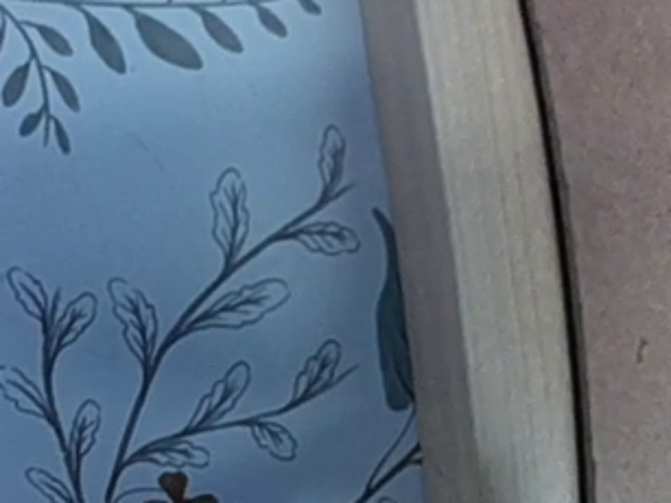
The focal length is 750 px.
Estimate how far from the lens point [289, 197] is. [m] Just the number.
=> 0.126
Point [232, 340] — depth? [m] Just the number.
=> 0.123
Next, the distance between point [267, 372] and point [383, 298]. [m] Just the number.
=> 0.024
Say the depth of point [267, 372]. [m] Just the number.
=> 0.125
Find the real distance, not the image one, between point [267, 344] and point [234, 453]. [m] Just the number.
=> 0.020
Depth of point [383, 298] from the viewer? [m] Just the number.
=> 0.130
